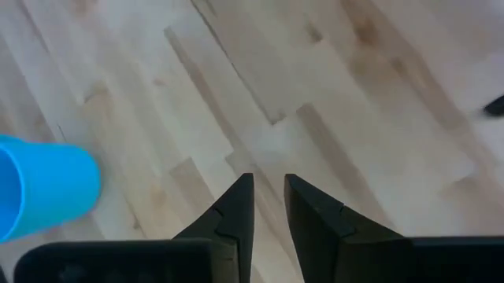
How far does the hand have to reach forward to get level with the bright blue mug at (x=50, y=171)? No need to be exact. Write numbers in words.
Ten centimetres.
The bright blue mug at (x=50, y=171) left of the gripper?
Yes.
